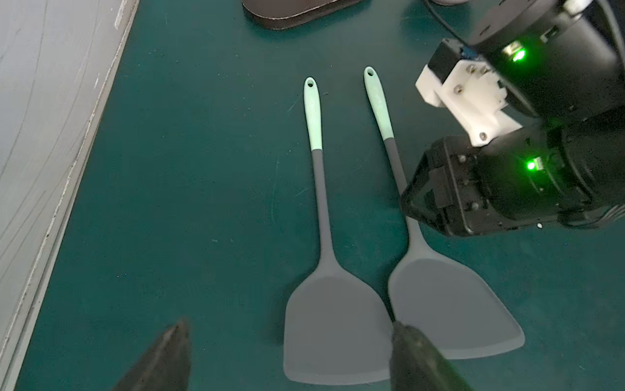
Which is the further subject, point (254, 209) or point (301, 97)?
point (301, 97)

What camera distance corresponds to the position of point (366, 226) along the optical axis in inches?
13.61

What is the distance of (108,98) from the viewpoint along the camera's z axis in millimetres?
415

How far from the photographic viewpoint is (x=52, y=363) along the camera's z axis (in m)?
0.302

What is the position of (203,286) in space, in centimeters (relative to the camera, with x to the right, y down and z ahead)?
(-10.7, 8.0, 32.4)

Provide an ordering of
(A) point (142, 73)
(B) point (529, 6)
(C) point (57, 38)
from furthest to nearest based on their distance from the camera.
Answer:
(A) point (142, 73) → (C) point (57, 38) → (B) point (529, 6)

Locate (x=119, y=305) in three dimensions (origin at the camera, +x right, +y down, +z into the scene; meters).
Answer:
(-0.187, 0.097, 0.319)

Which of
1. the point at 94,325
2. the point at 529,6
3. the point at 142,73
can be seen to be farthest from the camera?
the point at 142,73

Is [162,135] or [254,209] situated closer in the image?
[254,209]

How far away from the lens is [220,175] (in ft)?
1.210

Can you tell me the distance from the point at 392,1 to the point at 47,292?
0.546m

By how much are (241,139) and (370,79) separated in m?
0.173

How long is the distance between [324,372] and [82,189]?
31.7 centimetres

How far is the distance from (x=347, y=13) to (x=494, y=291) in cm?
37.5

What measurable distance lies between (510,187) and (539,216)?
0.071ft

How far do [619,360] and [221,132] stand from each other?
0.419 meters

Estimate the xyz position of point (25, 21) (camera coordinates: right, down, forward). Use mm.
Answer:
(-308, -174, 318)

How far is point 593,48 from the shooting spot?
14.5 cm

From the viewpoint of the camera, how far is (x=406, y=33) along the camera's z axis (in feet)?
1.467

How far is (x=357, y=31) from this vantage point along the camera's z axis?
0.451m

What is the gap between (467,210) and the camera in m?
0.225

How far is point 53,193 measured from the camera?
361 millimetres

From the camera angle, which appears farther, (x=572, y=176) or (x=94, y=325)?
(x=94, y=325)
